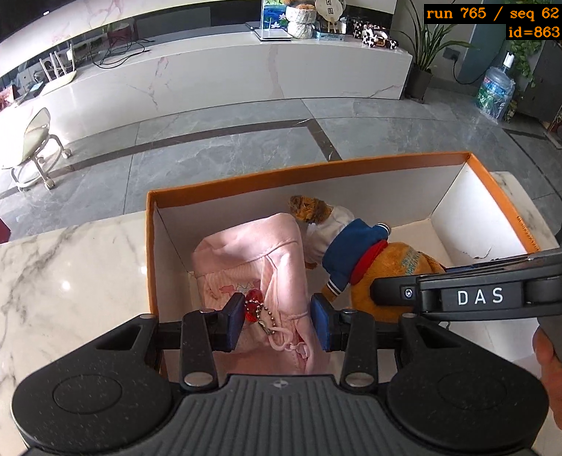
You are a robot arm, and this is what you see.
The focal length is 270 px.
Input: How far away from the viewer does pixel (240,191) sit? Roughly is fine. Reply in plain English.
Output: Roughly 7 inches.
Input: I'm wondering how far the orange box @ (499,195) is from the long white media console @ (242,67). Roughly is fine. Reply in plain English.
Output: My estimate is 45 inches.
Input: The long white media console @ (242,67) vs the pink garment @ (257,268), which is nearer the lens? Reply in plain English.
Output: The pink garment is closer to the camera.
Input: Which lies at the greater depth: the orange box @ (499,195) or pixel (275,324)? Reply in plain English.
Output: Looks like the orange box @ (499,195).
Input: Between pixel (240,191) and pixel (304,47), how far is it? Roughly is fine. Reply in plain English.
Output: approx 46 inches
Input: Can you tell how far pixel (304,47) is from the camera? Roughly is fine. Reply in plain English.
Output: It's roughly 41 inches from the lens.
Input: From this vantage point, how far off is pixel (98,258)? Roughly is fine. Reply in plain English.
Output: Roughly 10 inches from the viewpoint.
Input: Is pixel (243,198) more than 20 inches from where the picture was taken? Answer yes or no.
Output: No.
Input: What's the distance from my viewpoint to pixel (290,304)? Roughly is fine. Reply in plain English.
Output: About 5 inches from the camera.
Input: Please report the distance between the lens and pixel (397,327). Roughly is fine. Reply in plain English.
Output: Roughly 4 inches.
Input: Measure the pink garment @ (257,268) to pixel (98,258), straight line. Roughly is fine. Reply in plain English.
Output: It comes to 8 inches.
